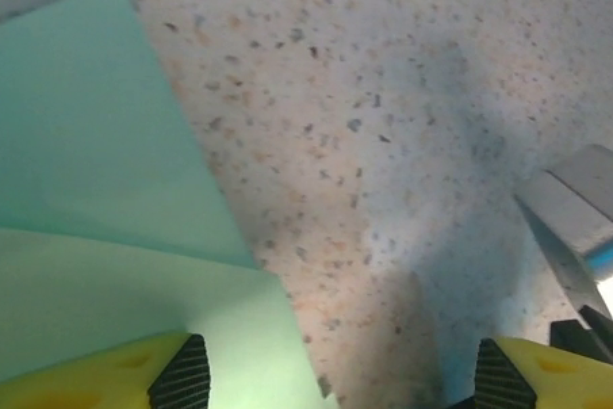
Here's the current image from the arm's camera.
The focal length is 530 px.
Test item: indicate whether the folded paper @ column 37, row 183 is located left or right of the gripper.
left
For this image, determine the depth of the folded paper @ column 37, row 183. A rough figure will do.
8cm
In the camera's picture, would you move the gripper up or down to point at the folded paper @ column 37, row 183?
up
